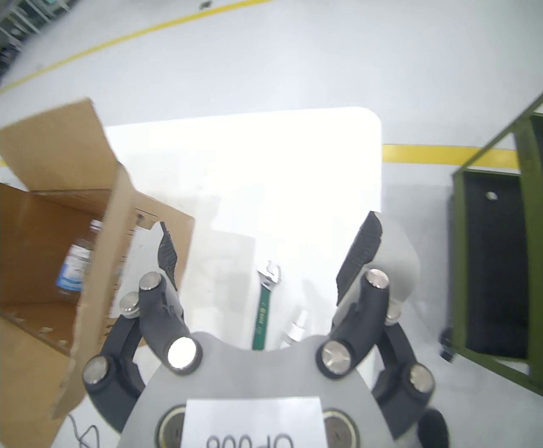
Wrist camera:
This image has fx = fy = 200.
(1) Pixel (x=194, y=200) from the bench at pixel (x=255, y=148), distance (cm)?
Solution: Roughly 17.6 cm
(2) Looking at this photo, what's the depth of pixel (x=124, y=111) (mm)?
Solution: Roughly 1611 mm
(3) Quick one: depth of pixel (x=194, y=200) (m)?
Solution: Roughly 0.448 m
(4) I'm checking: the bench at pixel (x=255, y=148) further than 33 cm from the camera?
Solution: Yes
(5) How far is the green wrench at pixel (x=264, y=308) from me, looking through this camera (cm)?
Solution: Roughly 34.2 cm
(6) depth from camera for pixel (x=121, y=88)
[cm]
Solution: Roughly 171.0 cm
